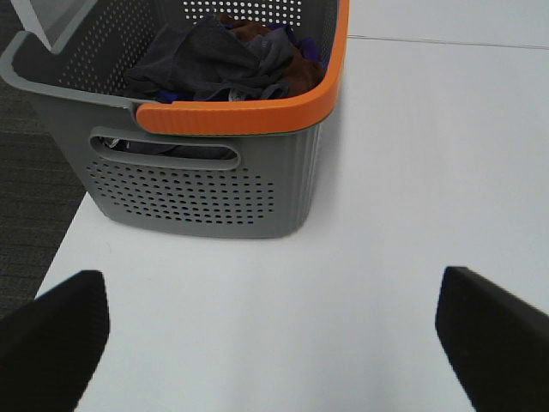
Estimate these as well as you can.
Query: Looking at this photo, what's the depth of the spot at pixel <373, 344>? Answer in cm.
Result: 37.6 cm
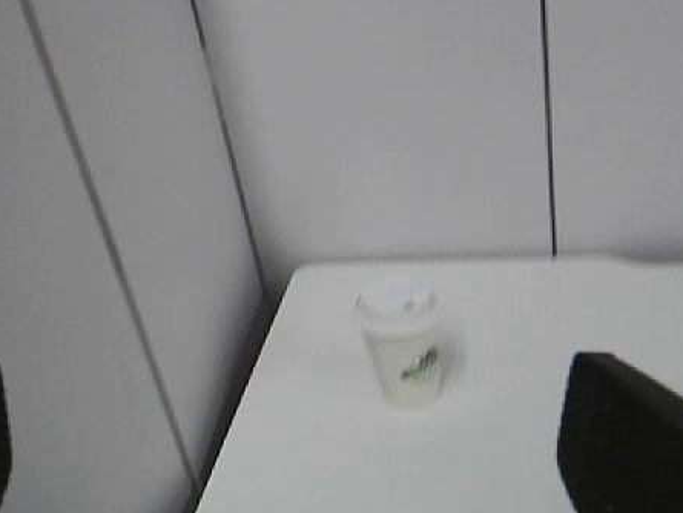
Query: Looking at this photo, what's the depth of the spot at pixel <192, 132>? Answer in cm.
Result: 80.0 cm
